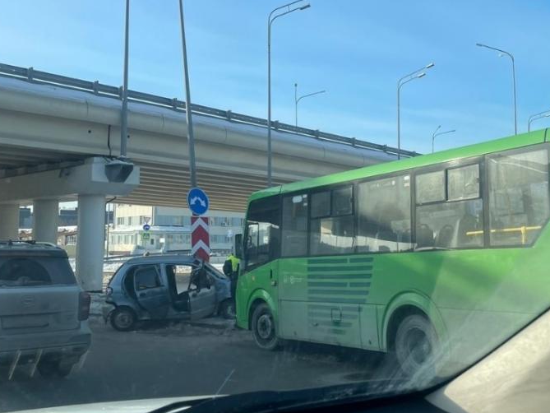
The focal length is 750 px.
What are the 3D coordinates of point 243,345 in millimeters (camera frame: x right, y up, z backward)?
(-506, -2286, -12426)

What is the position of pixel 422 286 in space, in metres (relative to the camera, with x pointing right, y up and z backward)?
(1.88, -1.02, -9.48)

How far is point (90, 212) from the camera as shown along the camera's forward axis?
98.2 feet

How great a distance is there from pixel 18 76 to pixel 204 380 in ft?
62.0

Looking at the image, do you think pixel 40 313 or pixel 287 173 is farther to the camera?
pixel 287 173

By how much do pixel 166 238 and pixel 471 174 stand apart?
62.7 metres

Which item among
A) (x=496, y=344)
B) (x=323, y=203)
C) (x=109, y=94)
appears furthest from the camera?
(x=109, y=94)

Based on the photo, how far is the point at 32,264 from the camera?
8.99 metres

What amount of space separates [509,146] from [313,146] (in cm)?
2334

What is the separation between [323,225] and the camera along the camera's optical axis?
38.5ft

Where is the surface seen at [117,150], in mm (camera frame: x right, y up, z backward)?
(-5767, 2039, -27840)

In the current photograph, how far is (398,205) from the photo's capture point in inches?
403

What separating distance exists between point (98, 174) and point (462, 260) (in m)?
20.8

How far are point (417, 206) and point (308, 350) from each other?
10.1ft

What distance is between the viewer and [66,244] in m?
64.2

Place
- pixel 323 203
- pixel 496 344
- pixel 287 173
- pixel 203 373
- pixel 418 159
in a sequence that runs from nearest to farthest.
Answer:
pixel 496 344 → pixel 203 373 → pixel 418 159 → pixel 323 203 → pixel 287 173

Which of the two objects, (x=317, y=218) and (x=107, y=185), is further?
(x=107, y=185)

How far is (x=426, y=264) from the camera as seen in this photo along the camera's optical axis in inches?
384

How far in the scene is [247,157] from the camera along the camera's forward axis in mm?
31673

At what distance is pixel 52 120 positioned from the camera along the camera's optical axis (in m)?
25.7

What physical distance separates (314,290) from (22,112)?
1613cm

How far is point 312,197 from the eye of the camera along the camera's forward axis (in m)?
12.1

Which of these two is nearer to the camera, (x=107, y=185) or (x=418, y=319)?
(x=418, y=319)
